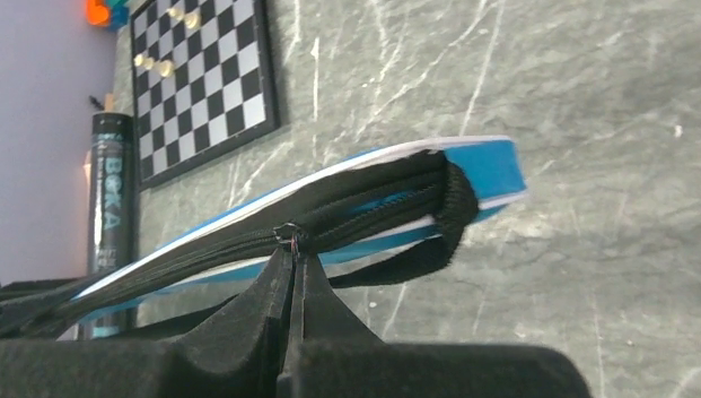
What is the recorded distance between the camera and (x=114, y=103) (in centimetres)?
87.4

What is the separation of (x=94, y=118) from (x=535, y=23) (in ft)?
2.208

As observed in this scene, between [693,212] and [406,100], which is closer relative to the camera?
[693,212]

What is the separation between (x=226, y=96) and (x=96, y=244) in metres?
0.331

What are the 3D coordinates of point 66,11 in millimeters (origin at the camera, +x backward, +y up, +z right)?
(-858, 344, -524)

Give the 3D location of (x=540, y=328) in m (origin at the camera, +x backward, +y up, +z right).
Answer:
(-0.397, -0.102, 0.149)

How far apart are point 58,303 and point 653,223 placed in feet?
1.335

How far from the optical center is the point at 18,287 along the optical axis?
0.330 metres

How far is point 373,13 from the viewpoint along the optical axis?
523 millimetres

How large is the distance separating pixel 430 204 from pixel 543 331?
11.22 inches

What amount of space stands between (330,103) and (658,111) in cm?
30.9

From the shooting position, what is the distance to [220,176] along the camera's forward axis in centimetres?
65.9

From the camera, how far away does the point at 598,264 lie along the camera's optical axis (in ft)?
1.234

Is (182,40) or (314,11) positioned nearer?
(314,11)

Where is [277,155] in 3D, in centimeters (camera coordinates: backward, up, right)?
(-59.6, 5.3, -9.1)

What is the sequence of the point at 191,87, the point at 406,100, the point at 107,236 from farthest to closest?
the point at 107,236, the point at 191,87, the point at 406,100

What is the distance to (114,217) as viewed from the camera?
2.460 ft

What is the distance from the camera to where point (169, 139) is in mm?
707

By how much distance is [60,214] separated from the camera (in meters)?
0.837

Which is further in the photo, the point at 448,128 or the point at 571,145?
the point at 448,128

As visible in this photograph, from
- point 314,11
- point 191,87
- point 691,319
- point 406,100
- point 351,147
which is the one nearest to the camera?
point 691,319

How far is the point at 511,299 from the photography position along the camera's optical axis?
413 millimetres

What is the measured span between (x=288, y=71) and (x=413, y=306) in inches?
12.46
